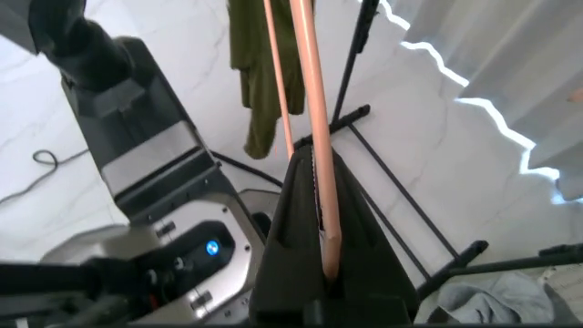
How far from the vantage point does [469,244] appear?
112.9 cm

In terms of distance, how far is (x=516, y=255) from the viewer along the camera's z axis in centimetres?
111.2

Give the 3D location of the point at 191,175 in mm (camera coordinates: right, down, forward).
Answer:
(-142, 15, 433)

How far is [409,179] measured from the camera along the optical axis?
1.237m

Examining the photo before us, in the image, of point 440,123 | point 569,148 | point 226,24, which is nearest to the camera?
point 569,148

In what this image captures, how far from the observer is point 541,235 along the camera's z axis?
1146mm

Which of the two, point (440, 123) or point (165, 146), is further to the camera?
point (440, 123)

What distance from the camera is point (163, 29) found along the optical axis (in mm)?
1526

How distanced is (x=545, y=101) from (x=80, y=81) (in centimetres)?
149.3

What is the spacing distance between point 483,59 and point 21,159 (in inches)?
78.88

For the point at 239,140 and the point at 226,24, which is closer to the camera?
the point at 239,140

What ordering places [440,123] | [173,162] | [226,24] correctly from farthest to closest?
[226,24]
[440,123]
[173,162]

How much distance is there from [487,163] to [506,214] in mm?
226

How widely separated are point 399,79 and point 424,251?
82.3 centimetres

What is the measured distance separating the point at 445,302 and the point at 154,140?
76.8 cm

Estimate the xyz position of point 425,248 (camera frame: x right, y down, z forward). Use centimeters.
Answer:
(52.3, 31.7, 111.6)

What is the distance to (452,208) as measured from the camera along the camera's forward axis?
1.189 metres

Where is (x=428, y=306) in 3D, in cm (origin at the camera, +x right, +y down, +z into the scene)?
(49.6, 50.1, 103.2)

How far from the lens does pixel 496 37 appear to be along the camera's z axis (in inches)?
47.06

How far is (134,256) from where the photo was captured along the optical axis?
1.171 feet

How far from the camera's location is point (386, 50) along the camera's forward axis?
1521 millimetres

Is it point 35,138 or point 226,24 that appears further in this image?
point 226,24

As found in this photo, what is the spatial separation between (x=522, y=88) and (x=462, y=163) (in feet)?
1.255
